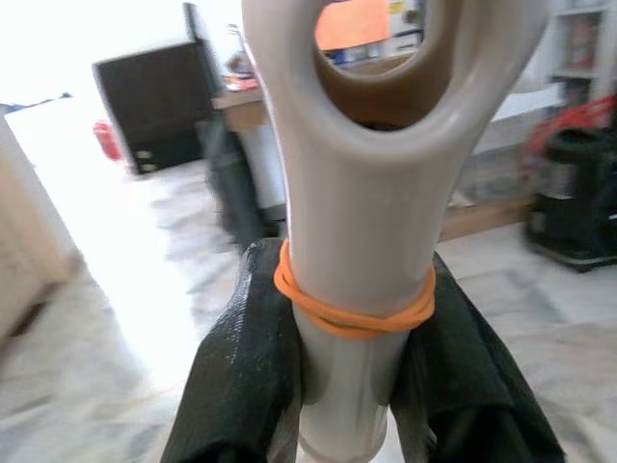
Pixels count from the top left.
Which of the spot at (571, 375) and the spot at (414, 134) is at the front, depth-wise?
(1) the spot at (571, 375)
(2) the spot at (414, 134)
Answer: 2
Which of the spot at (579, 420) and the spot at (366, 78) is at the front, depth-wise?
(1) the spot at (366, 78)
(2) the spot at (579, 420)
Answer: 1
